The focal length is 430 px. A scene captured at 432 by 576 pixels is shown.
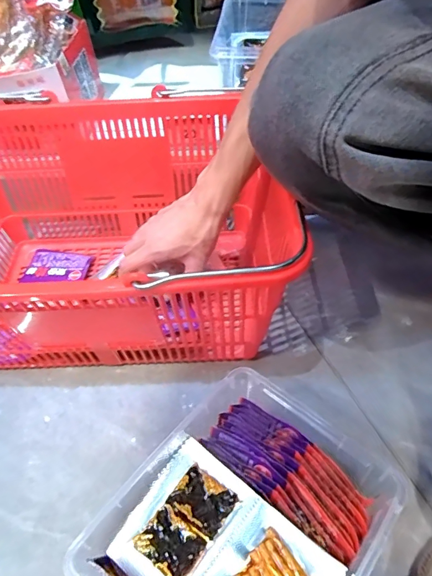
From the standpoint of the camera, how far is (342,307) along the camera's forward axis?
551mm

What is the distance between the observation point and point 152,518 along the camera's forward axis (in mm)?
307

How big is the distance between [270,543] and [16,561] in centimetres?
24.6

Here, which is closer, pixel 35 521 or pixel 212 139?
pixel 35 521

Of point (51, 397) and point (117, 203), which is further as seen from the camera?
point (117, 203)

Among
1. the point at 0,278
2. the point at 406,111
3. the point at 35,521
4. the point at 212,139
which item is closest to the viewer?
the point at 406,111

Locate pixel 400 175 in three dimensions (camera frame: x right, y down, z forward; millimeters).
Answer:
(117, -72, 271)

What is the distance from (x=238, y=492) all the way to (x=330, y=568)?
0.253ft

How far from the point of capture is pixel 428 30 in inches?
10.16

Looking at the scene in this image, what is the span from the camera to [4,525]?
404 mm

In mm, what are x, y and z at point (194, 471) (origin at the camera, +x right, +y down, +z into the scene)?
(-16, 141, 329)

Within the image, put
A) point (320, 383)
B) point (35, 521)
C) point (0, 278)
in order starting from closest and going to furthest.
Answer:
point (35, 521) < point (320, 383) < point (0, 278)

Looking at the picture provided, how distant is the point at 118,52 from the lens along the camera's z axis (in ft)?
2.49

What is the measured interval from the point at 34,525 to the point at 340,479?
28.7 centimetres

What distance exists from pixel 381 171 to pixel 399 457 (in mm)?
307

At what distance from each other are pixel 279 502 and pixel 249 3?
0.63 metres

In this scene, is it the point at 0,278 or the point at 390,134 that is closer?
the point at 390,134

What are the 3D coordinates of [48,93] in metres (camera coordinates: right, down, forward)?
(-0.204, -0.237, 0.520)

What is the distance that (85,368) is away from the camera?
1.661 ft

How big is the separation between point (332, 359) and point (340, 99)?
1.075 ft

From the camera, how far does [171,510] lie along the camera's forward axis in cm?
31.1

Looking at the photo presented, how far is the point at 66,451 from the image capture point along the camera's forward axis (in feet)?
1.46

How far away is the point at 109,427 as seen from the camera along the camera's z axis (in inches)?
18.22
